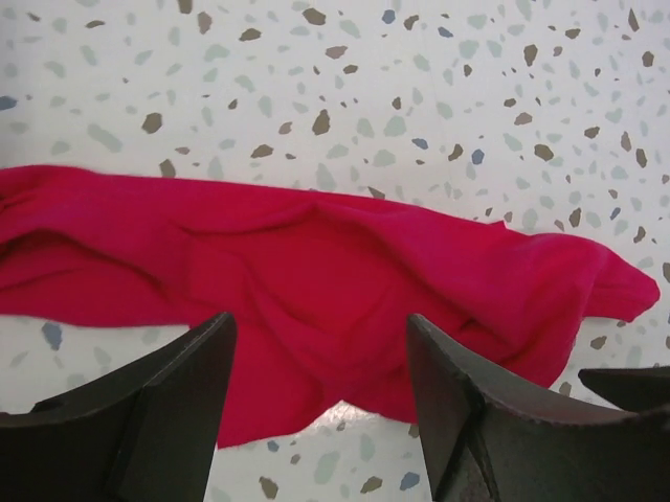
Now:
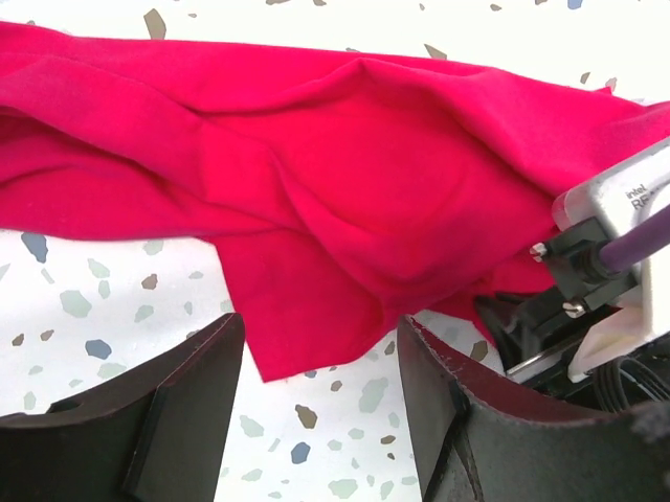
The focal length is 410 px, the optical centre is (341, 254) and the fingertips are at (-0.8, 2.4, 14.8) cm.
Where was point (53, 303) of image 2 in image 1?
[59, 385]
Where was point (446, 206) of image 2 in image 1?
[374, 310]
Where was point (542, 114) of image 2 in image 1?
[450, 243]
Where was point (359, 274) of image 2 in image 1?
[306, 361]
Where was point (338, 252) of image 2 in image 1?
[290, 343]
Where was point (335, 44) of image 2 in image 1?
[301, 185]
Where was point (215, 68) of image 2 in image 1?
[209, 202]
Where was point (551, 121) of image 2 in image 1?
[457, 249]
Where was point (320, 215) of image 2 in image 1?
[277, 314]
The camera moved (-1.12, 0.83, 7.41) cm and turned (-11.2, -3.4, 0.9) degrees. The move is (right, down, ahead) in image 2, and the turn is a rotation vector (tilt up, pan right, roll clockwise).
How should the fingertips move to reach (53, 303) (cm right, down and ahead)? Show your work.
In image 1: (59, 385)
Lens distortion: small
With the camera's turn undone = (59, 385) rotated by (11.2, 3.4, -0.9) degrees = (105, 302)
Disparity in x = 105 - 53 = 52 px
Pixels from centre = 105 - 341 = -236 px
Depth = (focal length * move right - pixels from centre * move ahead) / disparity = (410 * (-1.12) - (-236) * 7.41) / 52 = (-459.2 - (-1748.76)) / 52 = 1289.56 / 52 = 24.8 cm
Right of the camera ~ -17.7 cm
Down from the camera ~ 3.0 cm
Offset = (right, down, depth) - fingertips = (-17.7, 3.0, 24.8) - (-0.8, 2.4, 14.8) = (-16.9, 0.6, 10.0) cm
If I closed now, would that point be between the fingertips? no
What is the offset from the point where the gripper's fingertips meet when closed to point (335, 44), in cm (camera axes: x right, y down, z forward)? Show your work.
In image 1: (301, 185)
Lens distortion: small
With the camera's turn undone = (301, 185) rotated by (11.2, 3.4, -0.9) degrees = (322, 100)
Disparity in y = 100 - 44 = 56 px
Pixels from centre = 100 - 254 = -154 px
Depth = (focal length * move down - pixels from centre * move ahead) / disparity = (410 * 0.83 - (-154) * 7.41) / 56 = (340.3 - (-1141.14)) / 56 = 1481.44 / 56 = 26.5 cm
Right of the camera ~ -0.4 cm
Down from the camera ~ -13.8 cm
Offset = (right, down, depth) - fingertips = (-0.4, -13.8, 26.5) - (-0.8, 2.4, 14.8) = (0.4, -16.2, 11.7) cm
If I closed now, would that point be between the fingertips? no
